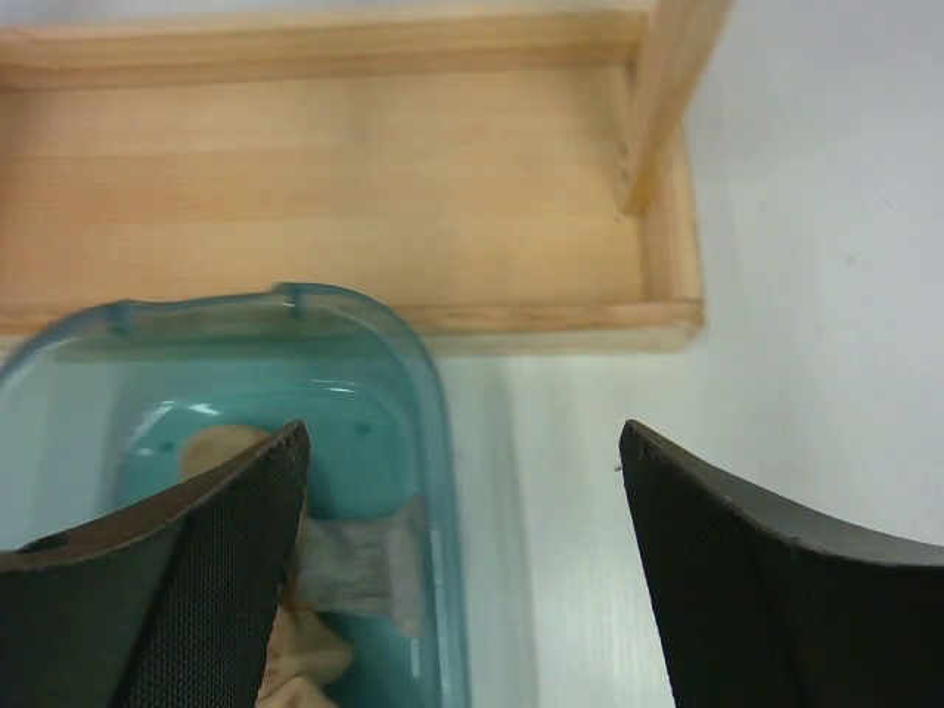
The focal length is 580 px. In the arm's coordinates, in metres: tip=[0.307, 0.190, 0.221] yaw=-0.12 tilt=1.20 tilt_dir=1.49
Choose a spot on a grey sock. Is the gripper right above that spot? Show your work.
Grey sock: pixel (354, 558)
Going straight down, the gripper lands at: (497, 501)
Offset right in the image: about -0.080 m
Offset up in the image: about -0.031 m
Image right, in the arm's axes = (cos(yaw), sin(yaw)) = (cos(-0.12), sin(-0.12)) = (0.993, -0.120)
Image up, in the arm's axes = (-sin(yaw), cos(yaw)) = (0.120, 0.993)
Move = offset right * image right + offset up * image up = -0.080 * (0.993, -0.120) + (-0.031) * (0.120, 0.993) = (-0.083, -0.021) m
Target = tip + move = (0.307, 0.190) + (-0.083, -0.021) = (0.224, 0.169) m
Length of the move = sqrt((-0.083)^2 + (-0.021)^2) = 0.086 m
Lined up (within 0.02 m)? 0.086 >= 0.02, so no
